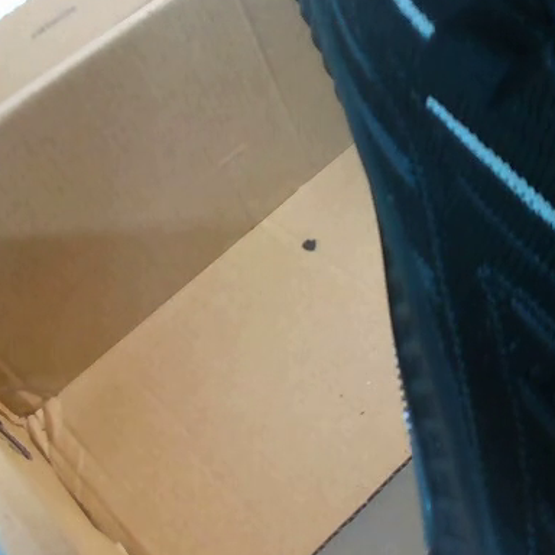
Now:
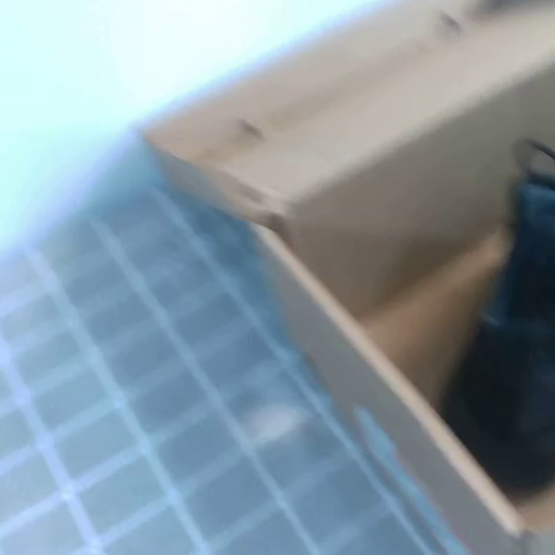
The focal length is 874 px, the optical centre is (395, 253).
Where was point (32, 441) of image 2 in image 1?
out of view
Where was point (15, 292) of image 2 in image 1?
out of view
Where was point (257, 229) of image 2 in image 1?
out of view
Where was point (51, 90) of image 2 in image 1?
out of view
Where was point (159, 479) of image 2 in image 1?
out of view
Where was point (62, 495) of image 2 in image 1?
out of view
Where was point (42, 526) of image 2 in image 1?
out of view
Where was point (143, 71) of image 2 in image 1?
out of view
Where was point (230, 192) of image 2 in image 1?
out of view
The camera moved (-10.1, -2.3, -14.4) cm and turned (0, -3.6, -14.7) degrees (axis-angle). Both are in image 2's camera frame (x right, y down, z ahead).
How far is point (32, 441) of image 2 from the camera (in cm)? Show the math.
In image 1: out of view, so can't triangulate
Depth ≈ 53.7 cm
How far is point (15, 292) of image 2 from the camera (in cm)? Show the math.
In image 1: out of view, so can't triangulate
Depth ≈ 61.8 cm
